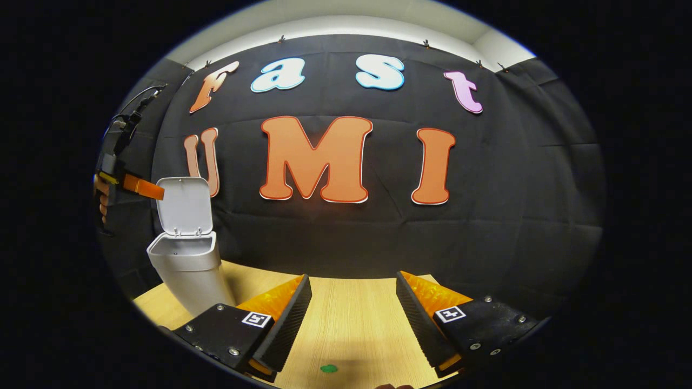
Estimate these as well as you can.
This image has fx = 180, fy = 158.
quick q: point (292, 159) farther from cam than the desk @ (351, 324)?
Options: No | Yes
-> Yes
Which one is more in the foreground, point (411, 309) or point (411, 167)?
Options: point (411, 309) | point (411, 167)
-> point (411, 309)
Distance from camera to point (445, 91): does it exceed 20cm?
Options: No | Yes
-> Yes
What is the distance between the camera and point (415, 263)?
Options: 71.7cm | 36.3cm
-> 71.7cm
Find the distance between point (244, 294) and the camera.
Options: 24.0cm | 33.9cm | 47.9cm | 17.0cm
-> 47.9cm
Camera-to-point (392, 299) range?
Options: 92.4cm | 54.3cm
-> 54.3cm
